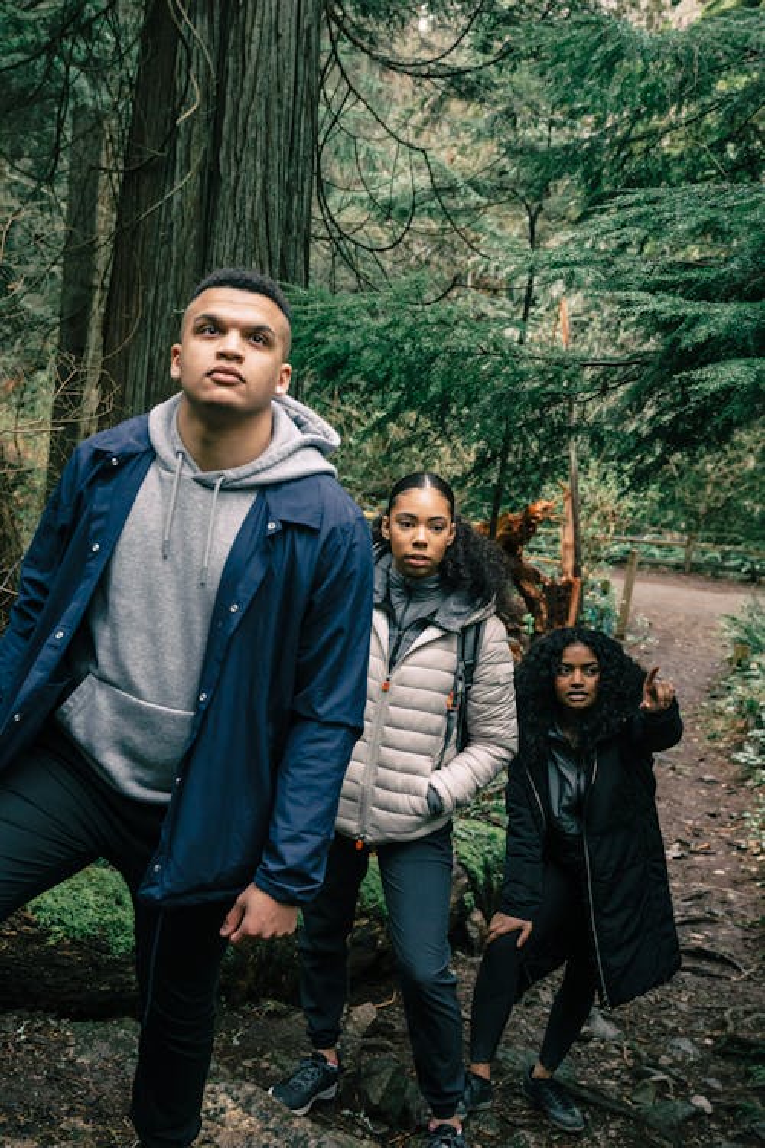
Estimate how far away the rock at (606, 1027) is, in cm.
493.0
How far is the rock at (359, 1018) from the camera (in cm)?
444.9
